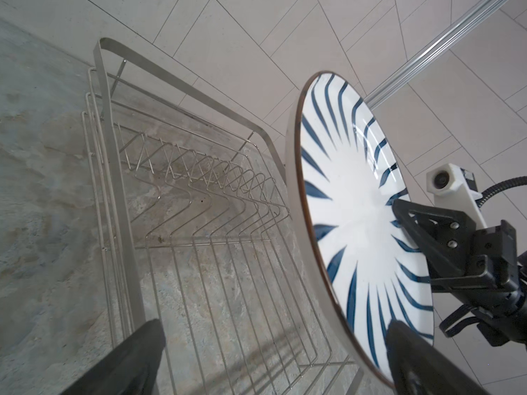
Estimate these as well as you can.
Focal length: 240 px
Side offset from my fingertips to the navy-petal plate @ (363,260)?
Right: 6.2 cm
How far must the arm move sideways so the gripper is aligned with the dish rack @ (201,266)?
Left: 9.7 cm
Along the gripper's pointing direction, would the dish rack lie beyond a 9 cm advance? Write 1 for yes and 0 for no.
1
How far ahead of the fingertips is the navy-petal plate, measured along the gripper's pointing direction?
6.0 cm
